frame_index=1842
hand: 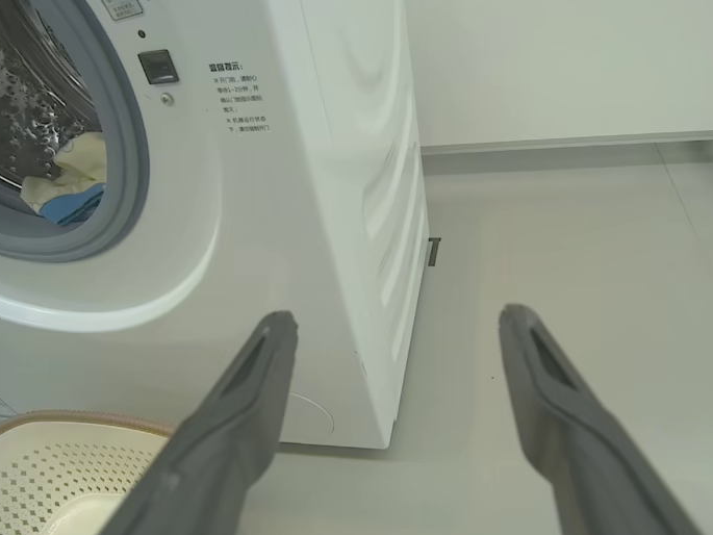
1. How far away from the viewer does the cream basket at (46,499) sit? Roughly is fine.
595 mm
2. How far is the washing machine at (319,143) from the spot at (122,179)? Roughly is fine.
168 mm
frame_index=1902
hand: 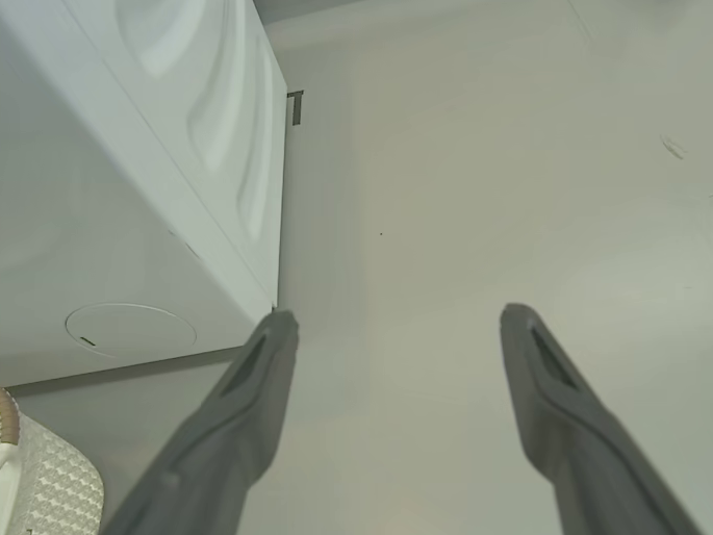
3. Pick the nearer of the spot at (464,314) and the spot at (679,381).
the spot at (679,381)
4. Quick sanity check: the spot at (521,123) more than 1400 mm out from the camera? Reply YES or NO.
NO
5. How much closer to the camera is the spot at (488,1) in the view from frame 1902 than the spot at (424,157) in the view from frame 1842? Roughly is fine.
323 mm
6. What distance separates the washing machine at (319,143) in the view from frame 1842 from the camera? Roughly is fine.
355 mm
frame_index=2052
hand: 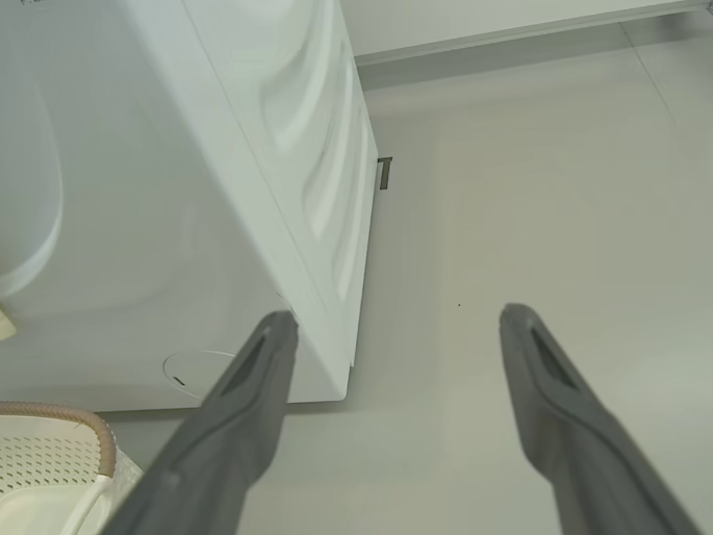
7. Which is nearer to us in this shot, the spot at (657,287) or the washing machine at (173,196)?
the washing machine at (173,196)
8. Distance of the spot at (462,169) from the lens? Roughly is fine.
711 mm
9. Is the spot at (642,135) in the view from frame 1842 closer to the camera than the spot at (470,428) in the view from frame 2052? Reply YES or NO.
NO
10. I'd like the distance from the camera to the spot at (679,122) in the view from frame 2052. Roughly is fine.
649 mm
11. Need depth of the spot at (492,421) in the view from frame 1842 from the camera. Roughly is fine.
597 mm
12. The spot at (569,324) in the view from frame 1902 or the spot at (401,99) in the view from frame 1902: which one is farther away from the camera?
the spot at (401,99) in the view from frame 1902
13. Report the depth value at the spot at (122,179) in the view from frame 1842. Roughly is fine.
410 mm
